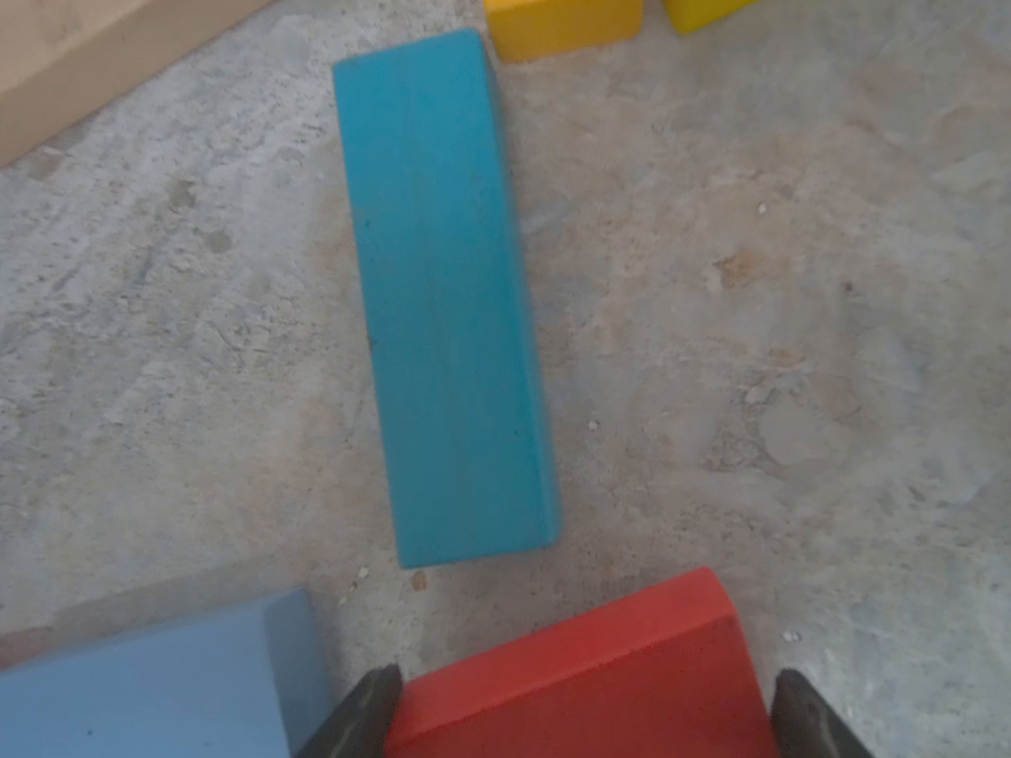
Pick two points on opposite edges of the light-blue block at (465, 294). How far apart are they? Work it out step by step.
Actual size ≈ 3.0 cm
Edges: (365, 309), (526, 286)
Apparent size = √((526 − 365)² + (309 − 286)²) = 163 px
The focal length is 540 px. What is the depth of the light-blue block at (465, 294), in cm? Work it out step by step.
Depth = focal length × actual size ÷ apparent size = 540 × 3.0 ÷ 163 = 9.9 cm
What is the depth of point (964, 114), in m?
0.105
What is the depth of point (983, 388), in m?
0.103
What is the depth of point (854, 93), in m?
0.106
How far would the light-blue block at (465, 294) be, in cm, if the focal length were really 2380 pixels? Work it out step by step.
Depth = focal length × actual size ÷ apparent size = 2380 × 3.0 ÷ 163 = 43.8 cm
